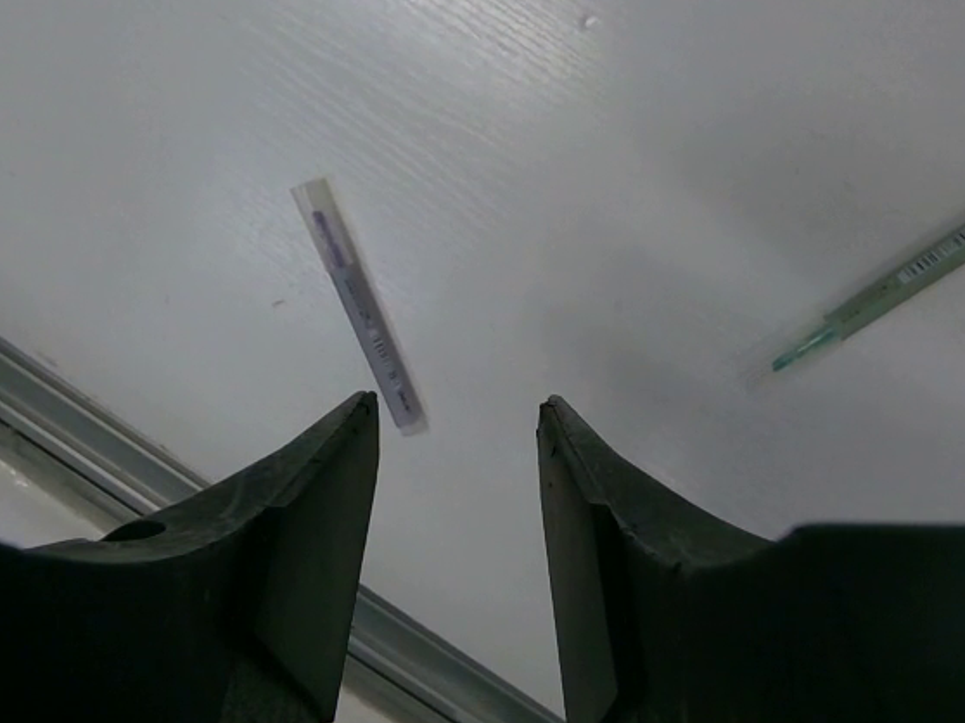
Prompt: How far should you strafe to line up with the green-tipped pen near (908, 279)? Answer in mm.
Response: Looks like 158 millimeters to the right.

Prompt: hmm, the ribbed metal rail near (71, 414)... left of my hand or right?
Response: Left, as far as I can tell.

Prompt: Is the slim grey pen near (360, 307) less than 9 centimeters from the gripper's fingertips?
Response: Nope

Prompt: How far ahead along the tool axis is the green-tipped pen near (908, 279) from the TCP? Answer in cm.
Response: Approx. 8.7 centimeters.

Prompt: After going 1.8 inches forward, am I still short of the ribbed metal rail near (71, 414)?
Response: Yep

